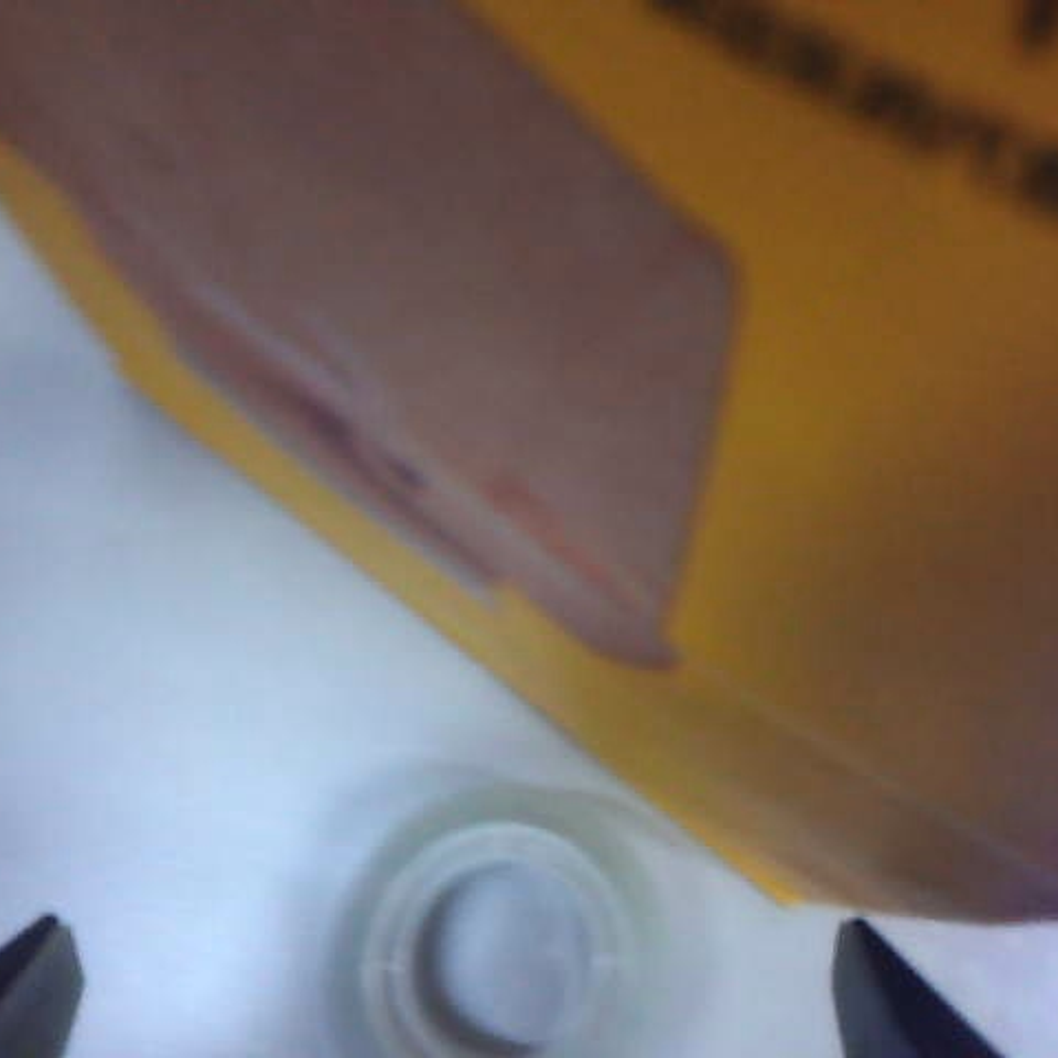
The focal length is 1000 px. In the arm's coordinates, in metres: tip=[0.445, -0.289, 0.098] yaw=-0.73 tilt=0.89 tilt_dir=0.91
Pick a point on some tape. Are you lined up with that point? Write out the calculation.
Tape: pixel (483, 948)
Spot straight below the gripper: (517, 934)
Offset right in the picture ≈ -0.005 m
Offset up in the picture ≈ -0.002 m
Picture right, in the arm's axes = (cos(yaw), sin(yaw)) = (cos(-0.73), sin(-0.73)) = (0.745, -0.667)
Picture up, in the arm's axes = (-sin(yaw), cos(yaw)) = (0.667, 0.745)
Move = offset right × picture right + offset up × picture up = -0.005 × (0.745, -0.667) + (-0.002) × (0.667, 0.745) = (-0.005, 0.002) m
Target = tip + move = (0.445, -0.289) + (-0.005, 0.002) = (0.440, -0.287) m
Length of the move = √((-0.005)² + 0.002²) = 0.005 m
Lined up (within 0.02 m)? 0.005 < 0.02, so yes
